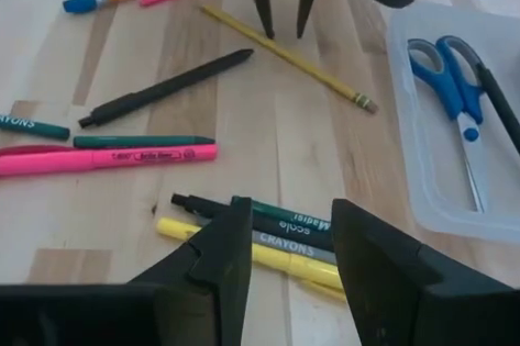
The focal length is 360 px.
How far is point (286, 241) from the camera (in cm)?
20.3
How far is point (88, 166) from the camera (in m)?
0.212
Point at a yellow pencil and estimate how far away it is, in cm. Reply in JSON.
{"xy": [322, 77], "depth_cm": 29.3}
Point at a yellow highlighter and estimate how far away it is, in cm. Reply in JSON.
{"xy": [306, 268], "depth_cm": 19.4}
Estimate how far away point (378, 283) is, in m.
0.073
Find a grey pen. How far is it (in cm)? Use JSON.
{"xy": [264, 240], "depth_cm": 20.1}
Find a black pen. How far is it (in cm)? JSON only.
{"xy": [128, 103], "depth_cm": 24.1}
